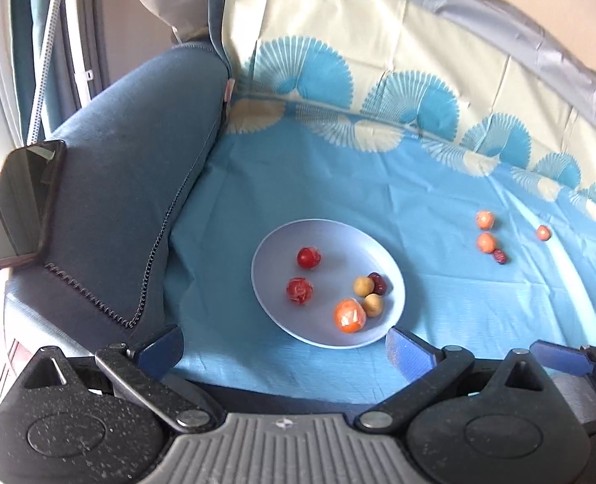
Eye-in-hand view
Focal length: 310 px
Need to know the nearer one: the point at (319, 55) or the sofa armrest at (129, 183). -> the sofa armrest at (129, 183)
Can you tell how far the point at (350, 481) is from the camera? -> 1.6 in
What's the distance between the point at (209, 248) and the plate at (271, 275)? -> 3.7 in
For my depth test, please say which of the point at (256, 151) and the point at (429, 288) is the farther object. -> the point at (256, 151)
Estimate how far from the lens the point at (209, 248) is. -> 15.7 in
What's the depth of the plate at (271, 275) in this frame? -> 14.7 in
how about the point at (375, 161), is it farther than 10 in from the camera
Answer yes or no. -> yes
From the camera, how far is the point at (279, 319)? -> 12.9 in
